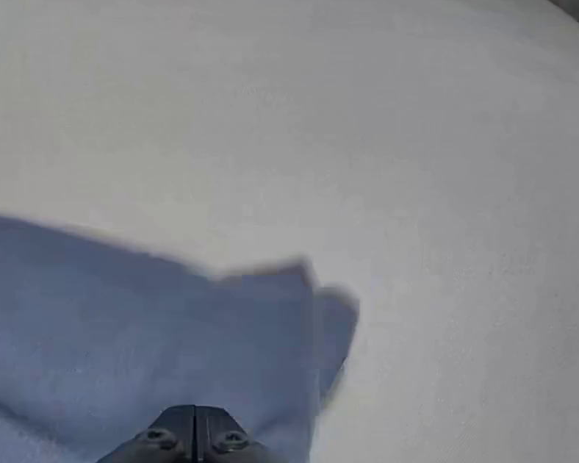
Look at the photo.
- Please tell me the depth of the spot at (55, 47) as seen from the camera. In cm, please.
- approximately 40.5cm
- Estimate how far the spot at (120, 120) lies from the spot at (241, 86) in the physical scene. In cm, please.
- approximately 10.4cm
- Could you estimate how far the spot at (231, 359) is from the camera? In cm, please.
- approximately 16.8cm
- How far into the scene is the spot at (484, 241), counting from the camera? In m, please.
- approximately 0.230m
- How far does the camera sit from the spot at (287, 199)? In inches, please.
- approximately 9.4in
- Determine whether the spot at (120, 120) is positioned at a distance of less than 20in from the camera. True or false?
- true
